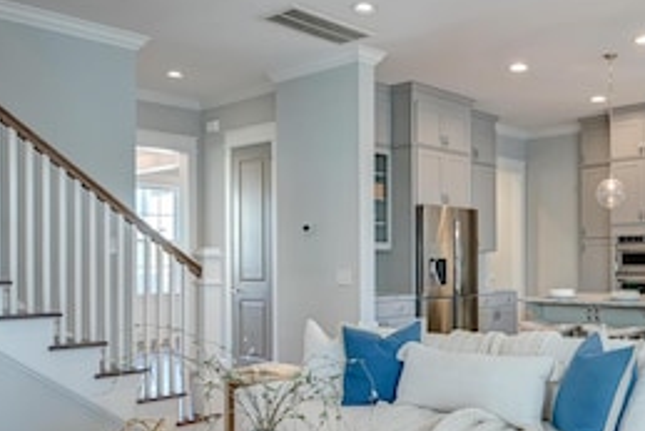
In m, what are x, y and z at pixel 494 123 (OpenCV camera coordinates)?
(1.98, -1.04, 7.78)

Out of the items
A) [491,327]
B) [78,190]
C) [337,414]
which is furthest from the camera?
[491,327]

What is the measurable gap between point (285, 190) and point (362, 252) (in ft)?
3.50

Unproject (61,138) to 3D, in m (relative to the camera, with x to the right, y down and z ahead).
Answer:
(-1.73, -0.50, 5.20)

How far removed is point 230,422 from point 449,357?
4.14 feet

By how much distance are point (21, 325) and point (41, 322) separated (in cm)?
10

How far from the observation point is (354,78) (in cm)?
562

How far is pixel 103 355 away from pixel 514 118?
17.6ft

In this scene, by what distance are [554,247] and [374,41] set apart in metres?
4.29

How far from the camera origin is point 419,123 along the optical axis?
6425mm

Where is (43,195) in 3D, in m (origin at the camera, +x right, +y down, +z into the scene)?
(-1.58, -0.09, 4.43)

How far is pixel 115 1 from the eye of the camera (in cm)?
477

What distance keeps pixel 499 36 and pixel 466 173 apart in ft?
6.46

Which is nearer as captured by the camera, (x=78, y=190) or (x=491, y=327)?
(x=78, y=190)

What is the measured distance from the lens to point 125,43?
215 inches

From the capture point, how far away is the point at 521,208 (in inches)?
343

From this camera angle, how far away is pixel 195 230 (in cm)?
747

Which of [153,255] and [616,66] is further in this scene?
[616,66]

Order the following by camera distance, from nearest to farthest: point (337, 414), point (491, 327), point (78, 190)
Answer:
point (337, 414) → point (78, 190) → point (491, 327)

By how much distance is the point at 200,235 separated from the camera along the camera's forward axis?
7.48m

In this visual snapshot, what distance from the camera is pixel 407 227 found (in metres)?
6.28

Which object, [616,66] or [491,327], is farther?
[491,327]

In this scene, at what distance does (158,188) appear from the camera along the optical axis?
25.8 ft
